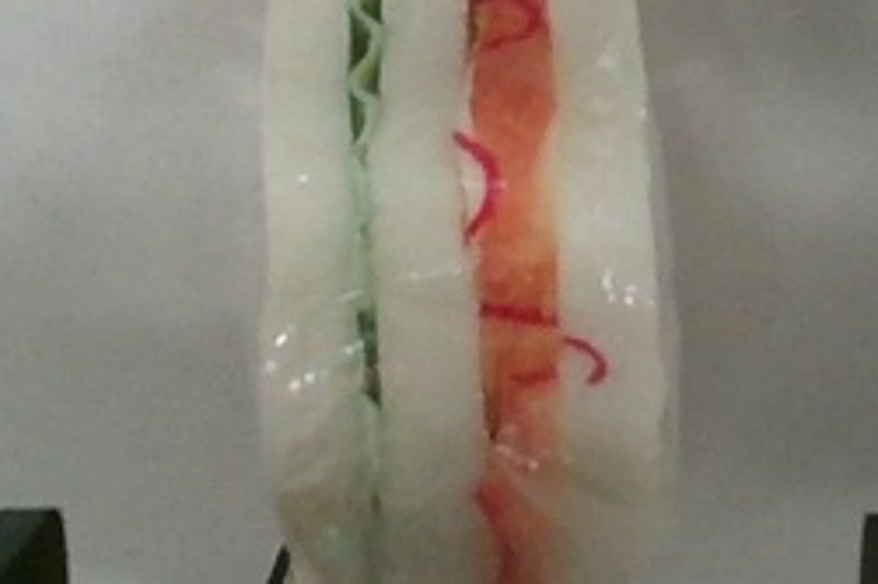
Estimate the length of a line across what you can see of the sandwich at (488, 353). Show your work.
Real span: about 4.4 cm
Edges: (260, 353), (676, 353)
Span in pixels = 676 - 260 = 416 px
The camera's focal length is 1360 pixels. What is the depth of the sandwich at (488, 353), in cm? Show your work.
Distance = focal length * real span / span in pixels = 1360 * 4.4 / 416 = 14.4 cm
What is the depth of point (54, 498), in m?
0.242
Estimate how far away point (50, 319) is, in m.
0.231
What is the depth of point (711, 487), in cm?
24.0
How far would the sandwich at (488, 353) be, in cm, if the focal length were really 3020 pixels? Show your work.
Distance = focal length * real span / span in pixels = 3020 * 4.4 / 416 = 31.9 cm
